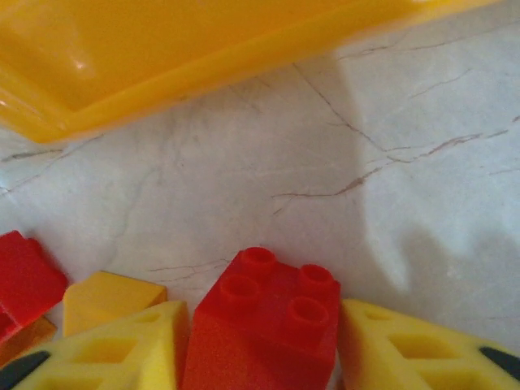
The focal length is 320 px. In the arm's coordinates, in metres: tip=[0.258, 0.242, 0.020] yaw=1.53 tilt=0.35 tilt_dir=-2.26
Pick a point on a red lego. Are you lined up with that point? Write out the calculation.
Red lego: pixel (268, 317)
Spot straight below the gripper: (261, 316)
Error right in the picture ≈ 0.006 m
Error up in the picture ≈ 0.013 m
Picture right, in the arm's axes = (cos(yaw), sin(yaw)) = (cos(1.53), sin(1.53)) = (0.041, 0.999)
Picture up, in the arm's axes = (-sin(yaw), cos(yaw)) = (-0.999, 0.041)
Move = error right × picture right + error up × picture up = 0.006 × (0.041, 0.999) + 0.013 × (-0.999, 0.041) = (-0.013, 0.007) m
Goal = tip + move = (0.258, 0.242) + (-0.013, 0.007) = (0.245, 0.249) m
Distance to move = √((-0.013)² + 0.007²) = 0.015 m
Lined up (within 0.02 m)? 0.015 < 0.02, so yes
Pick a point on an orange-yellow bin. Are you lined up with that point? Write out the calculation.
Orange-yellow bin: pixel (202, 58)
Spot straight below the gripper: (261, 316)
Error right in the picture ≈ -0.001 m
Error up in the picture ≈ 0.066 m
Picture right, in the arm's axes = (cos(yaw), sin(yaw)) = (cos(1.53), sin(1.53)) = (0.041, 0.999)
Picture up, in the arm's axes = (-sin(yaw), cos(yaw)) = (-0.999, 0.041)
Move = error right × picture right + error up × picture up = -0.001 × (0.041, 0.999) + 0.066 × (-0.999, 0.041) = (-0.066, 0.002) m
Goal = tip + move = (0.258, 0.242) + (-0.066, 0.002) = (0.192, 0.244) m
Distance to move = √((-0.066)² + 0.002²) = 0.066 m
Lined up (within 0.02 m)? 0.066 ≥ 0.02, so no
